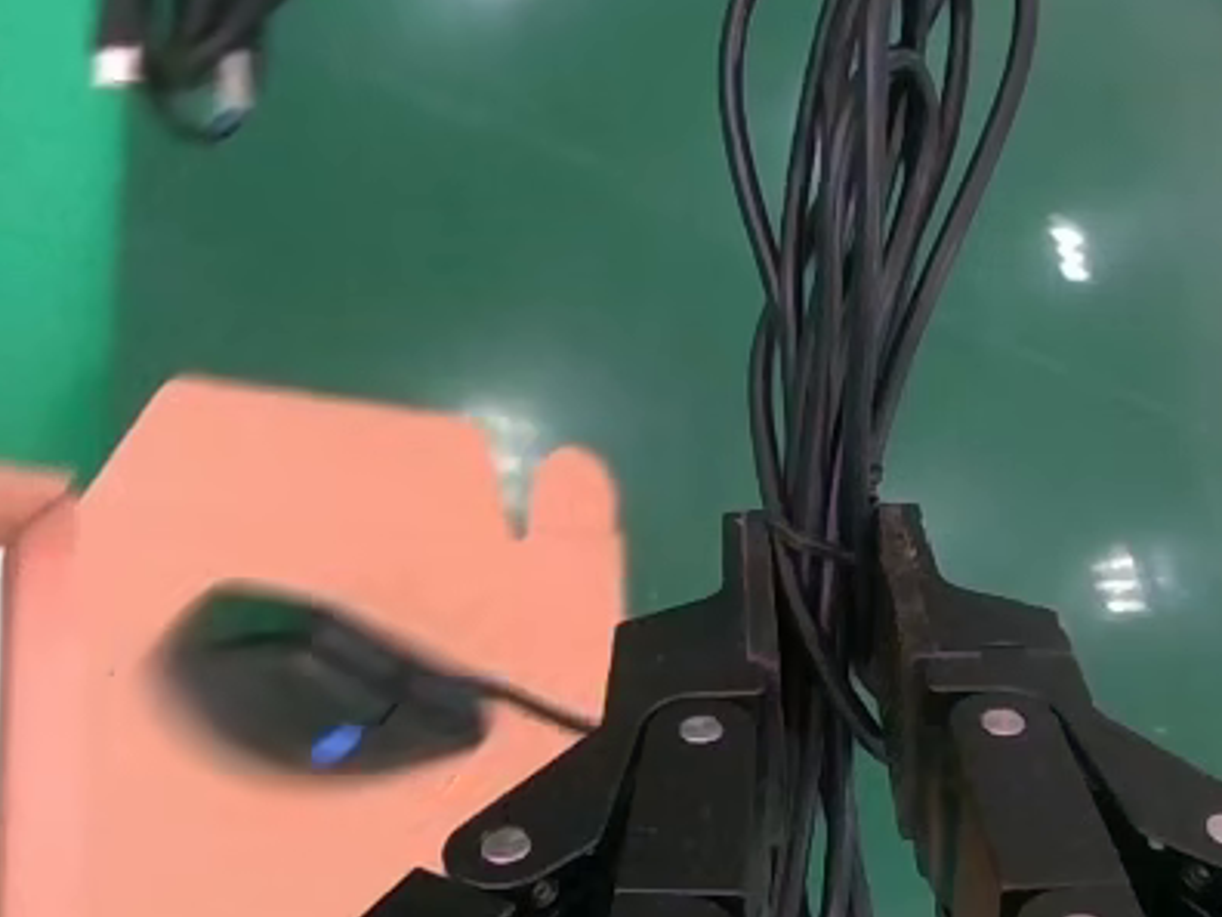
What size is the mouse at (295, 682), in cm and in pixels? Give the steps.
Real size ≈ 11.2 cm
Edges: (176, 623), (444, 757)
Size in the image = √((444 - 176)² + (757 - 623)²) = 300 px
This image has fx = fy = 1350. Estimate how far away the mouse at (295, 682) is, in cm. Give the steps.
Depth = focal length · real size / size in the image = 1350 · 11.2 / 300 = 50.4 cm
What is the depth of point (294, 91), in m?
0.623
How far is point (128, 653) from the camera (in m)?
0.448
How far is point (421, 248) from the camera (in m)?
0.658
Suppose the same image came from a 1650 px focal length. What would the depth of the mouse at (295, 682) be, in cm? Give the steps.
Depth = focal length · real size / size in the image = 1650 · 11.2 / 300 = 61.6 cm
